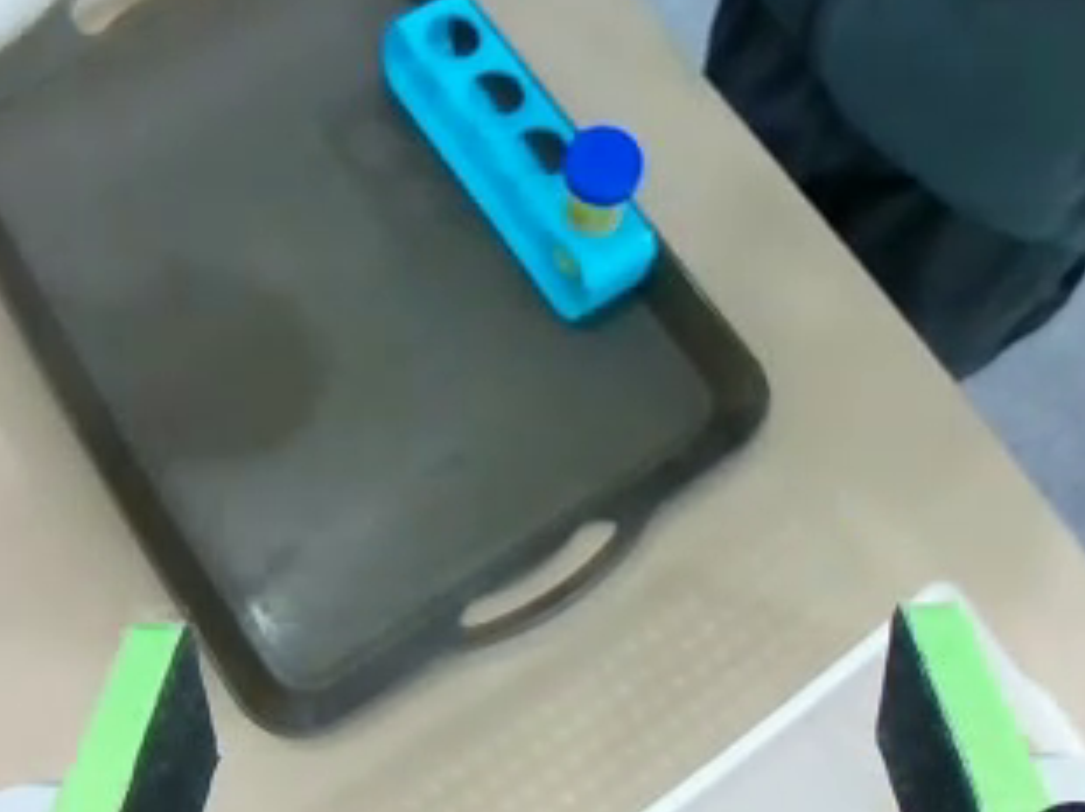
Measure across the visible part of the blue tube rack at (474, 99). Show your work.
Physical span: about 17.3 cm
Edges: (412, 12), (620, 293)
Apparent span = sqrt((620 - 412)^2 + (293 - 12)^2) = 350 px
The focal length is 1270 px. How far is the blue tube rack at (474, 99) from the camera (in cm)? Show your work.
Distance from the camera = focal length * physical span / apparent span = 1270 * 17.3 / 350 = 62.8 cm
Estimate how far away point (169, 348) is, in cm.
59.5
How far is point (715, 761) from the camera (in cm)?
54.4
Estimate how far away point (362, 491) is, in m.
0.578
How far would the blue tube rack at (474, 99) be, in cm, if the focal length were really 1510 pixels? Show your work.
Distance from the camera = focal length * physical span / apparent span = 1510 * 17.3 / 350 = 74.6 cm
